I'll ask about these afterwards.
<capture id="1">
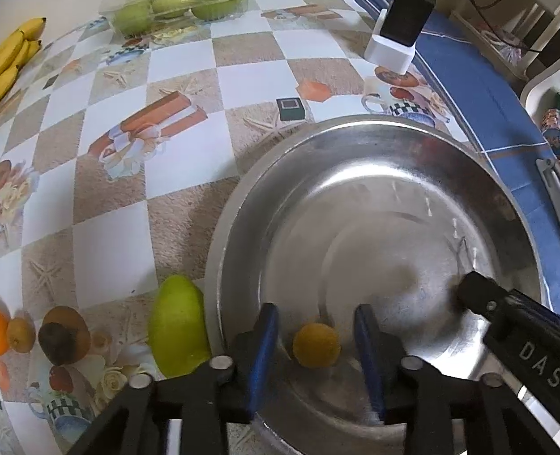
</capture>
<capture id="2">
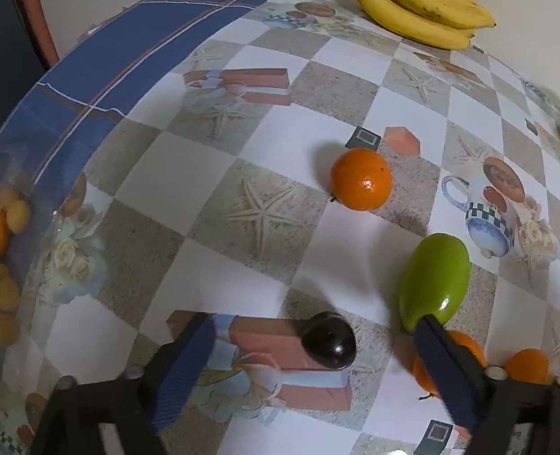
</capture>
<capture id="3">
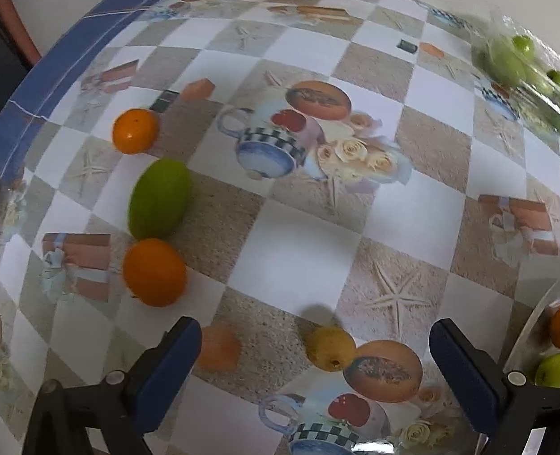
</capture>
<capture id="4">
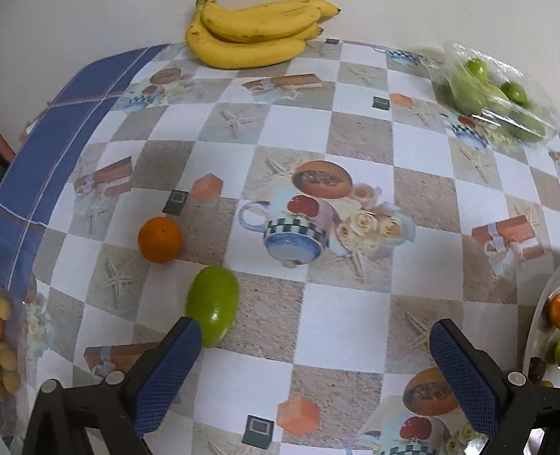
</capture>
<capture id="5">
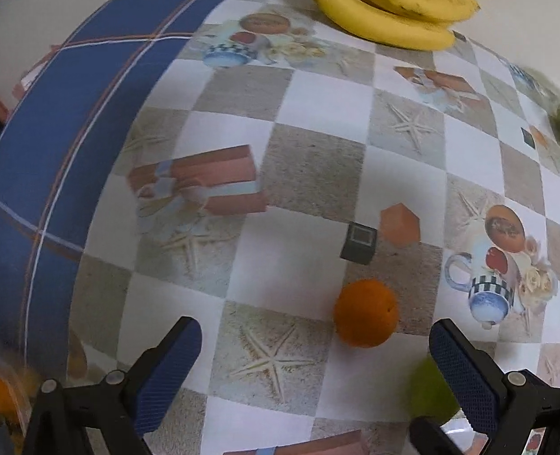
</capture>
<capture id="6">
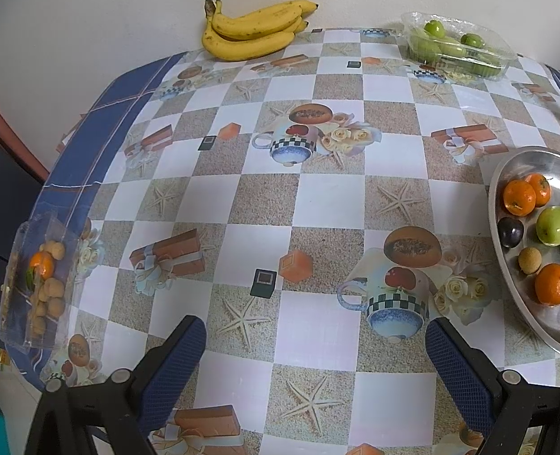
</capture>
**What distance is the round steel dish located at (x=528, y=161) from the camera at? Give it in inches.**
8 inches

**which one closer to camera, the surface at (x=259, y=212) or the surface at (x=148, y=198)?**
the surface at (x=259, y=212)

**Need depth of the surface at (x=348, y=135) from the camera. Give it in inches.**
11 inches

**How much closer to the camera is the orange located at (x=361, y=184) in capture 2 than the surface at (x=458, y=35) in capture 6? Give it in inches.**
7 inches

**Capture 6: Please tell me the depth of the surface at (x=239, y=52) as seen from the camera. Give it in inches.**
16 inches

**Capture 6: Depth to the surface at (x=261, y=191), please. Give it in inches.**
11 inches

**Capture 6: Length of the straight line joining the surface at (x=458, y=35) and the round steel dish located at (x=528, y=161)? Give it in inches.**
12 inches

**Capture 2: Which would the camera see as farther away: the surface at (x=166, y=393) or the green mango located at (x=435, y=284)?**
the green mango located at (x=435, y=284)

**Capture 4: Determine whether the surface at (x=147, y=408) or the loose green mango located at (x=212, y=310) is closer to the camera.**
the surface at (x=147, y=408)

